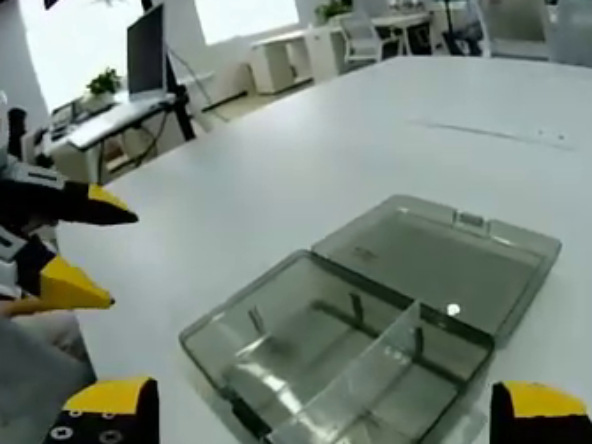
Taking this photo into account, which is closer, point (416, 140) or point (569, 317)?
point (569, 317)

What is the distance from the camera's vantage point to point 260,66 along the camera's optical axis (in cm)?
460.2

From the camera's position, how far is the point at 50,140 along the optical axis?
217.6cm

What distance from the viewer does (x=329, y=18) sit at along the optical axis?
379.0cm

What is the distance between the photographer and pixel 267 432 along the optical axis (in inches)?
6.52

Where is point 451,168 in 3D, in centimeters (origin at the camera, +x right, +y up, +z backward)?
(18.8, 6.5, -42.3)

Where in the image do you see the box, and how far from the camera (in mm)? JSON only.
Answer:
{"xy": [326, 359], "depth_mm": 243}

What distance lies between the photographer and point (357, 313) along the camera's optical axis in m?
0.258

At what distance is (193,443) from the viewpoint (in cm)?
20.8

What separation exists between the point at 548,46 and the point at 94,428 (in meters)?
2.168

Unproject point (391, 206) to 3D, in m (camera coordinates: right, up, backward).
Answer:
(0.087, 0.015, -0.334)

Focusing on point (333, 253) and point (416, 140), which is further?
point (416, 140)

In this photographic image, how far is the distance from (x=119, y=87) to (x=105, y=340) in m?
3.378

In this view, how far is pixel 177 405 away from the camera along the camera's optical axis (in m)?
0.237

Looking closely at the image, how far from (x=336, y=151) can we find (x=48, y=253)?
1.432ft

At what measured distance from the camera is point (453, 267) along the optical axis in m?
0.249

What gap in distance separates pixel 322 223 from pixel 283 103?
61.8 centimetres

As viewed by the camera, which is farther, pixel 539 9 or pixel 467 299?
pixel 539 9
